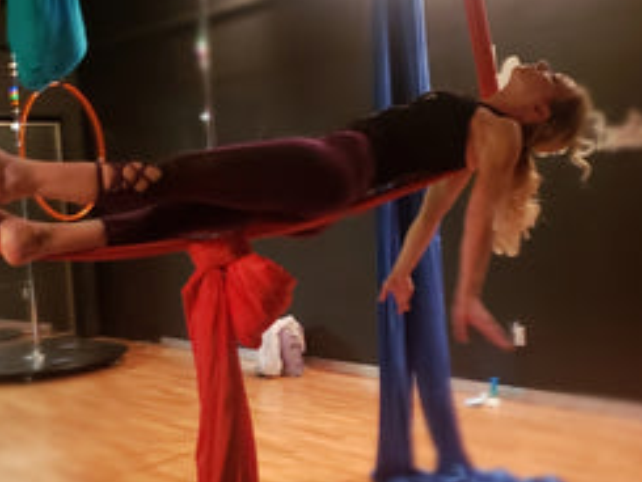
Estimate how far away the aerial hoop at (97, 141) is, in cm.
169.6
